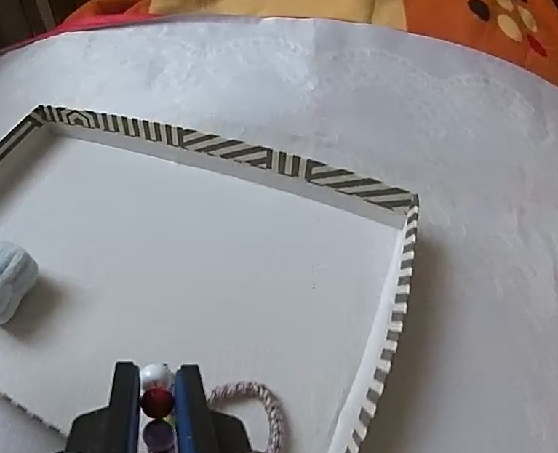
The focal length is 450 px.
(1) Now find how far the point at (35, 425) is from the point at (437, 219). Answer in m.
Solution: It comes to 0.31 m.
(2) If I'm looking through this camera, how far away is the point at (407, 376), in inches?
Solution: Estimated at 10 in.
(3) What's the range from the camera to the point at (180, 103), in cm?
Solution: 37 cm.
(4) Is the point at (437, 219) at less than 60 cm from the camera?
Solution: yes
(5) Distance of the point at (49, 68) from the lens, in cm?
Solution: Roughly 40 cm from the viewpoint.
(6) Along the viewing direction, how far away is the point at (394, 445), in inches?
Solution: Looks like 9 in.
